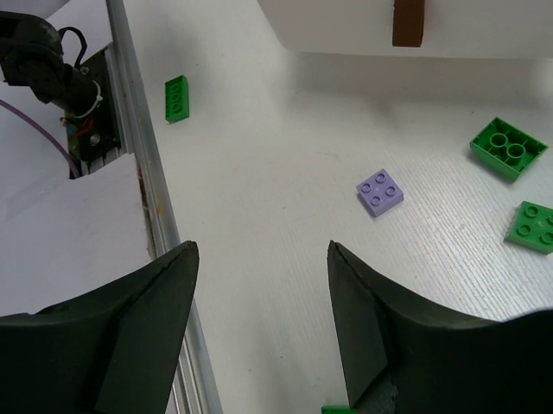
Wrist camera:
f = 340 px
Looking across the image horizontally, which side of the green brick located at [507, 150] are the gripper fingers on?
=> left
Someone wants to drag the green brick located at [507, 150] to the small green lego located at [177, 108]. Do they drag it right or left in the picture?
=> left
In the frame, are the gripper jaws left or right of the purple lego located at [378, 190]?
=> left
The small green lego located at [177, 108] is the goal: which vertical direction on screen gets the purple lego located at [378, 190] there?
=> up
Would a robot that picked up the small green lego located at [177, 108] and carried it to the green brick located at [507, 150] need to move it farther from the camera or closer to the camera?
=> closer
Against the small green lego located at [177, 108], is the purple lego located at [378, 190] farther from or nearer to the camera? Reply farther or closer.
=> closer
